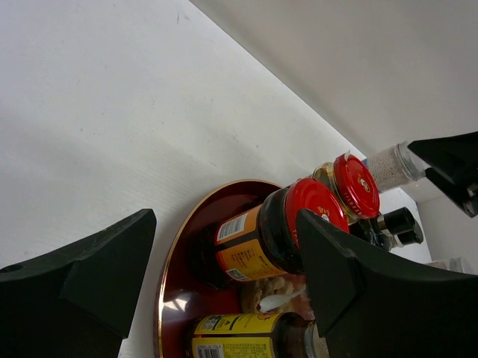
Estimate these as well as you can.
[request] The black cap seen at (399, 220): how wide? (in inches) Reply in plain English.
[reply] It's about 1.2 in across.
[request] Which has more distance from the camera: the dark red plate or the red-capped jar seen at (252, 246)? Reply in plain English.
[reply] The dark red plate.
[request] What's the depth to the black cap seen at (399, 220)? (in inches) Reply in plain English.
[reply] Around 11.9 in.
